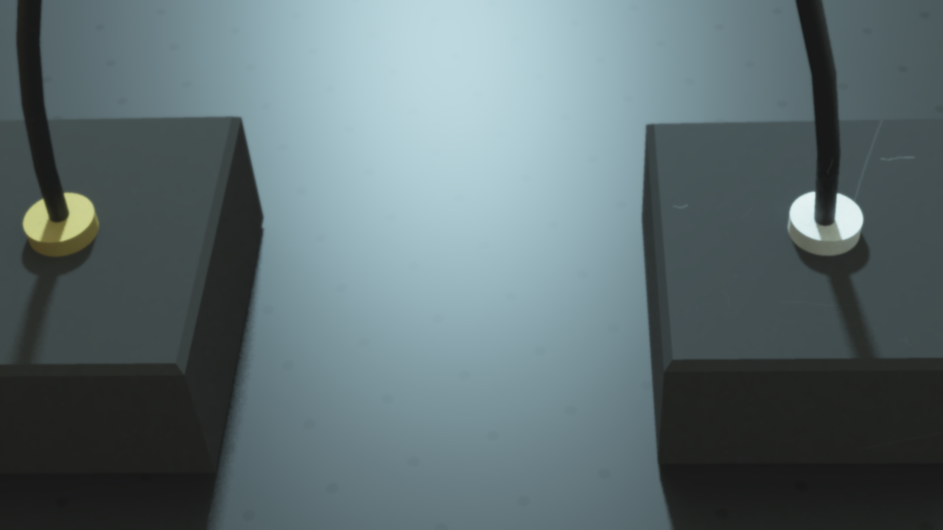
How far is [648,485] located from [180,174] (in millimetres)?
145

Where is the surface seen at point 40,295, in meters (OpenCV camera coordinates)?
(-0.105, 0.007, 0.348)

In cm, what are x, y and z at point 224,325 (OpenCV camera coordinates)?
(-6.4, 1.6, 37.1)

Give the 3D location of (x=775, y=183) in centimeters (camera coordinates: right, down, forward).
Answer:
(7.8, -2.1, 36.6)

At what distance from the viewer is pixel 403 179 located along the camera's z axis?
43.3 cm

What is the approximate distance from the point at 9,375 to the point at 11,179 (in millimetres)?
67

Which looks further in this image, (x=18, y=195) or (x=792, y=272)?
(x=18, y=195)

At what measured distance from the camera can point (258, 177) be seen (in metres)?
0.437

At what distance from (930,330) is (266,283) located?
181mm

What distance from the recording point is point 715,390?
1.090 ft

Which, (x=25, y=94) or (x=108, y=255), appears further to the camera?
(x=108, y=255)

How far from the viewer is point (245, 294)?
0.396 metres

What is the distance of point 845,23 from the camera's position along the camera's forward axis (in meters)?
0.473

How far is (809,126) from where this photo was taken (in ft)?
1.247

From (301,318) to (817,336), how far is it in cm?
14.3

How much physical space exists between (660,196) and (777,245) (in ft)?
0.107

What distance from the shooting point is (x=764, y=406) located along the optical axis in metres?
0.336

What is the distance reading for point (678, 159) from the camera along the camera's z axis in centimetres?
37.4

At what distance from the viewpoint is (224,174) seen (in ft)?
1.235

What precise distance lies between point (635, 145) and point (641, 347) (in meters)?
0.081

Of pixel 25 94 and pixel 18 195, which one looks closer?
pixel 25 94
